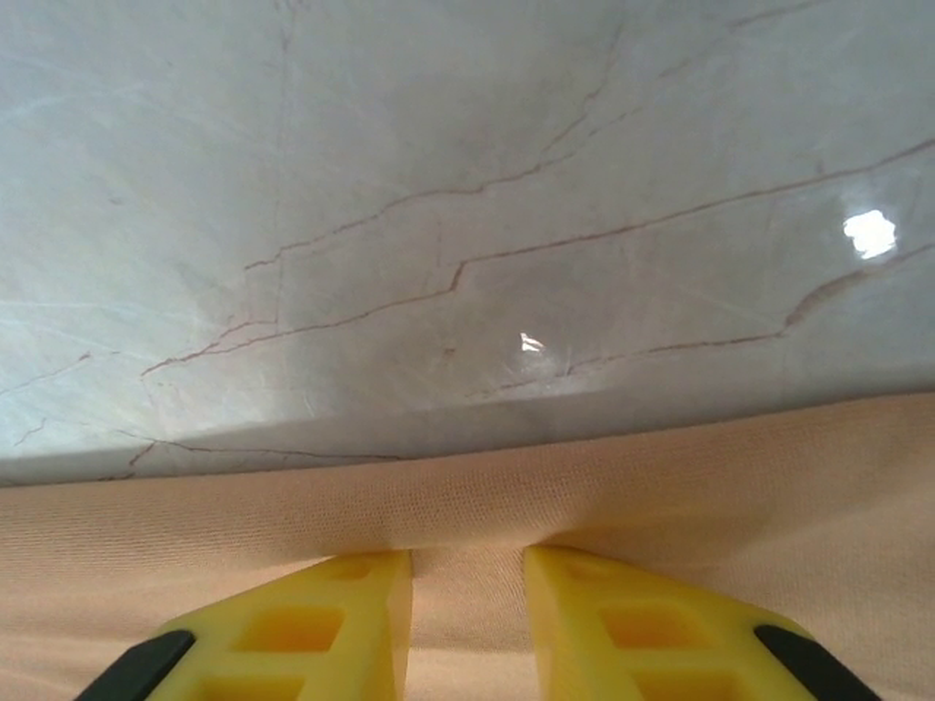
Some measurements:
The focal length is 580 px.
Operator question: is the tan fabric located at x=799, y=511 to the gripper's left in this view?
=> no
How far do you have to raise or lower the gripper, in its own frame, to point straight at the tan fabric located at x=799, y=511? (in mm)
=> 21 millimetres up
